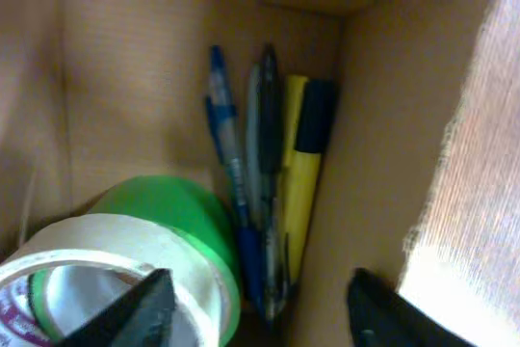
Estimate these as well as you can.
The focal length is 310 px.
Which way across the photo must the white tape roll at pixel column 83, row 260 be dragged so that it reaches the green tape roll at pixel column 174, row 207? Answer right or left. right
Hey, how would you shift the yellow highlighter at pixel column 302, row 173 so it ends up where the green tape roll at pixel column 174, row 207 is? Use the camera's left/right, up/down and forward/back. No need to be exact. 6 centimeters to the left, 1 centimeter down, 1 centimeter back
So in this frame, is the container at pixel column 131, row 106 off to the right or the left of the gripper? left
Compared with the container at pixel column 131, row 106, is the white tape roll at pixel column 83, row 260 farther from the camera or closer to it? closer
